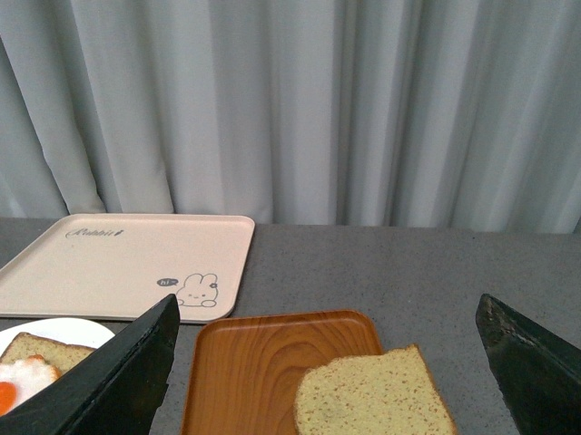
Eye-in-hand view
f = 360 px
sensor-to-surface at (288, 345) distance: 440 mm.
straight-line distance the surface at (416, 106) to the surface at (288, 345): 442 mm.
the surface at (197, 225) vs the surface at (249, 394) nearer: The surface at (249, 394).
deeper of the surface at (358, 204) and the surface at (84, 264): The surface at (358, 204).
the surface at (416, 106) depth estimate: 609 mm.
